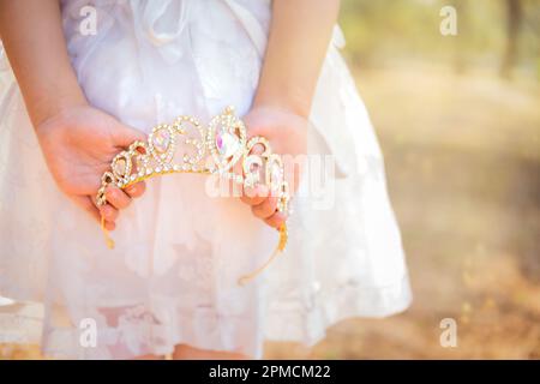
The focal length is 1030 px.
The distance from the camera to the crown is 28 in.
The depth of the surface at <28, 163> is 30 in.
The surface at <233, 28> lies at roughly 29 in from the camera.
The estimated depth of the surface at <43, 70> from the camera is 28 in.
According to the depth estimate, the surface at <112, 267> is 29 in from the camera.
